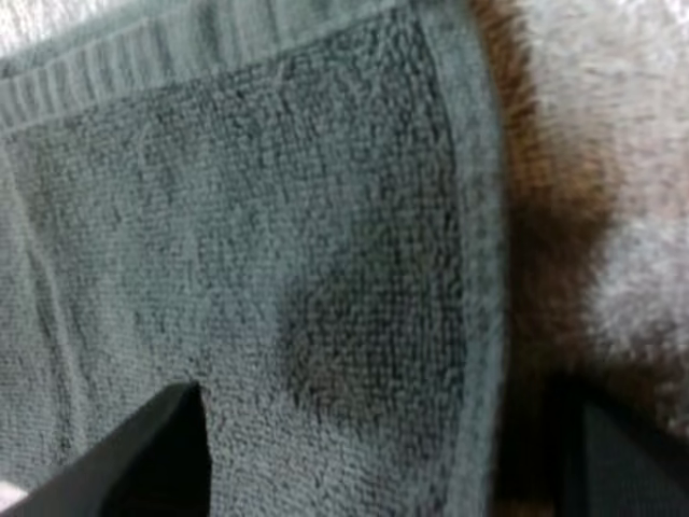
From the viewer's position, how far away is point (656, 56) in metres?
0.093

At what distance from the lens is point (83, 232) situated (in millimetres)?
182

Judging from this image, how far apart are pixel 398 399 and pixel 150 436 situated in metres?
0.055

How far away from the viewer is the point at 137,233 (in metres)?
0.168

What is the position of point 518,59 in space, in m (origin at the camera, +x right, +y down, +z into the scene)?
(0.026, -0.033, 0.104)

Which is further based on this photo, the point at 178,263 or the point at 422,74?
the point at 178,263

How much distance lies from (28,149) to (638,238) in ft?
0.534

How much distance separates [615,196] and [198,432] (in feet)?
0.253

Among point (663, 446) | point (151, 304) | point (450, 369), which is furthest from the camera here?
point (151, 304)

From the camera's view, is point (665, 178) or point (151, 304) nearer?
point (665, 178)

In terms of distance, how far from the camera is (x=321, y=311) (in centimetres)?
14.2

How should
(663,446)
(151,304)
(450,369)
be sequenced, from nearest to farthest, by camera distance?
(663,446) → (450,369) → (151,304)

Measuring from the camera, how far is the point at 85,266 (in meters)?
0.188

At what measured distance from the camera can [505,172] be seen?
11.1 cm

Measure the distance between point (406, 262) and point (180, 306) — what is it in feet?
0.232

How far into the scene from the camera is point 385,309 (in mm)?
132

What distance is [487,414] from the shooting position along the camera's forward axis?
12.4cm

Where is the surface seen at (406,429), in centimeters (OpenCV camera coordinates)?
(1.1, 3.3, 13.3)

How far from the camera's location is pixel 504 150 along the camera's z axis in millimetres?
109

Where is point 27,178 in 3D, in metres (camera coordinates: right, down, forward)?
(-0.094, -0.026, 0.191)

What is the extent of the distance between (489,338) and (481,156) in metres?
0.033

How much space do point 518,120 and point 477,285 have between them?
1.18 inches

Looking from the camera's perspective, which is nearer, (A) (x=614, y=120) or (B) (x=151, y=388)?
(A) (x=614, y=120)
